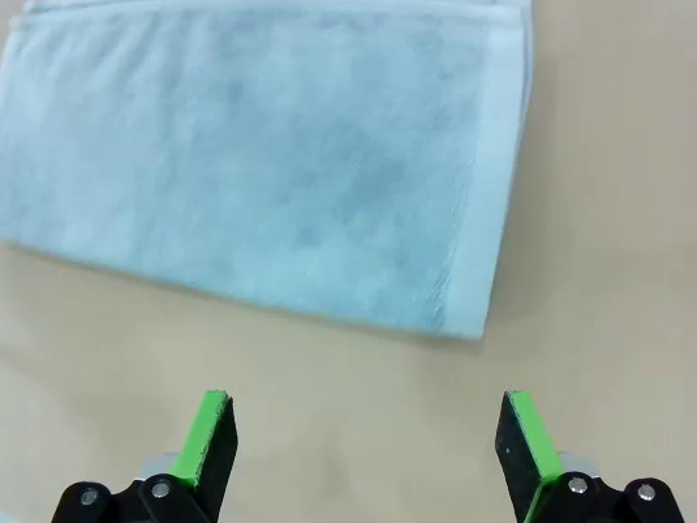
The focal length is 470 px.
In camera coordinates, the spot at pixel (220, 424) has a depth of 12 cm.
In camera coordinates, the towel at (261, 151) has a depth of 24 cm.
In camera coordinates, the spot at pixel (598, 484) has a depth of 9 cm.
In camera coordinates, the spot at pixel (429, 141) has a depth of 22 cm.
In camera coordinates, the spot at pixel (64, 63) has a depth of 26 cm.
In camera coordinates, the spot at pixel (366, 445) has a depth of 26 cm.
